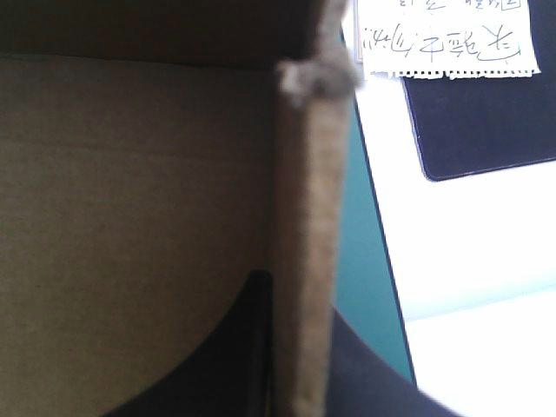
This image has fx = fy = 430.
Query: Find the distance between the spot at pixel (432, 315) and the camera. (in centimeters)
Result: Approximately 27.1 centimeters
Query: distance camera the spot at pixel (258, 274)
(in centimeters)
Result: Approximately 11.4 centimeters
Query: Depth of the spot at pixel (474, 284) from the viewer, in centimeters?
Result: Approximately 27.7 centimeters
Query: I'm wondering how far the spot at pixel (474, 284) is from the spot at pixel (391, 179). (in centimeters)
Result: Approximately 8.5 centimeters
